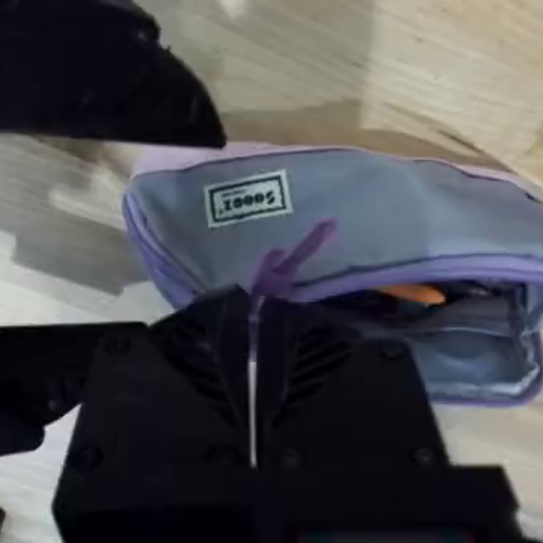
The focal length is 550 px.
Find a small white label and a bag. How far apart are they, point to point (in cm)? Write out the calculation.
Small white label: pixel (249, 198), depth ≈ 25.1 cm
Bag: pixel (320, 225), depth ≈ 23.8 cm
Gap across the image ≈ 3.3 cm
Depth gap = 25.1 − 23.8 = 1.3 cm
Straight-line distance = √(gap across the image² + depth gap²) = √(3.3² + 1.3²) = 3.5 cm
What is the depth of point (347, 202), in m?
0.241
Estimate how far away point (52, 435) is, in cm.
38.6
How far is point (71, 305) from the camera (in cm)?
33.8
